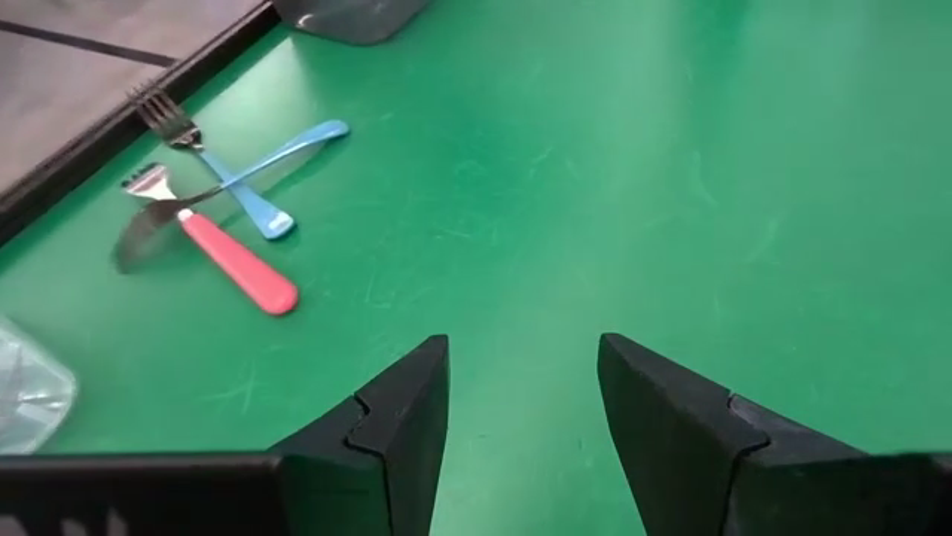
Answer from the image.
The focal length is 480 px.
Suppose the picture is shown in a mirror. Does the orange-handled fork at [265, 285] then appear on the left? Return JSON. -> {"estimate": "no"}
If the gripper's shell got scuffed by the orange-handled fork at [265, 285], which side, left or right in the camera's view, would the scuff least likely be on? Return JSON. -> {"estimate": "right"}
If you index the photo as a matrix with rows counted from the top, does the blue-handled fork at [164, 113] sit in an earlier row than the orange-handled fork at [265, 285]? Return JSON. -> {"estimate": "yes"}
